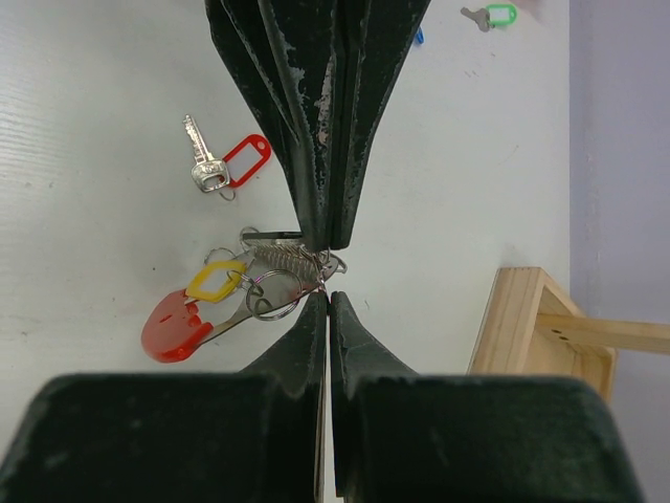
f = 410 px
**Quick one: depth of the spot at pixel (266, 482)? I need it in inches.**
1.4

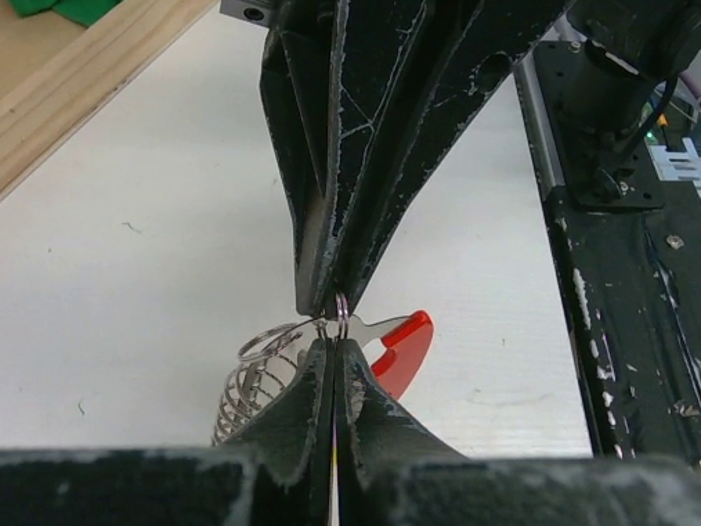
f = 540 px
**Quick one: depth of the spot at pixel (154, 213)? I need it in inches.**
15.7

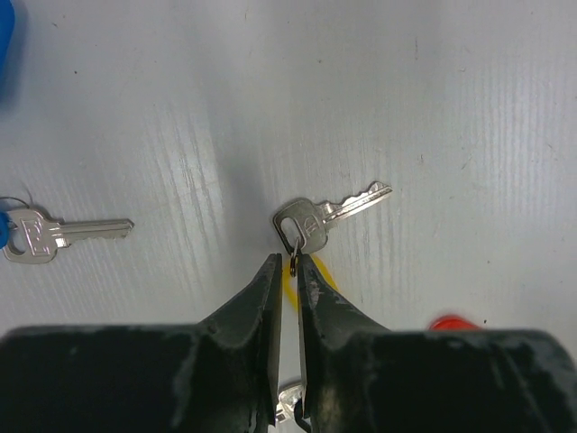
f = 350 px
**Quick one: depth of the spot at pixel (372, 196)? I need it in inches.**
6.0

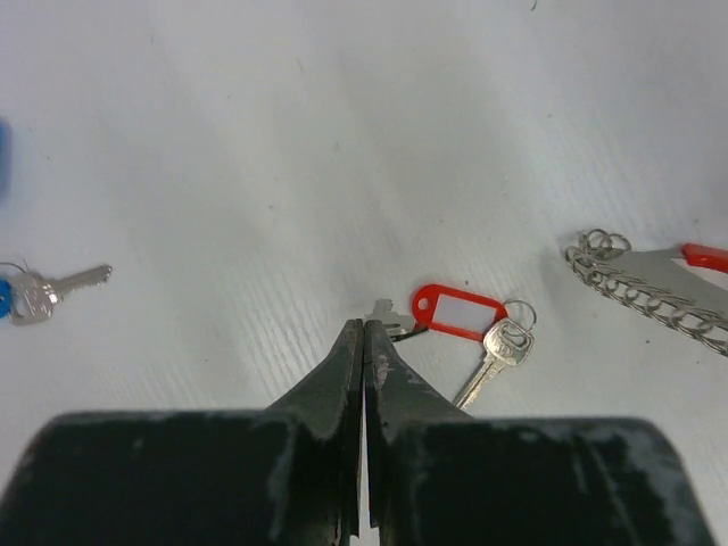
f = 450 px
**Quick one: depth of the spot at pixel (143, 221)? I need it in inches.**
8.4

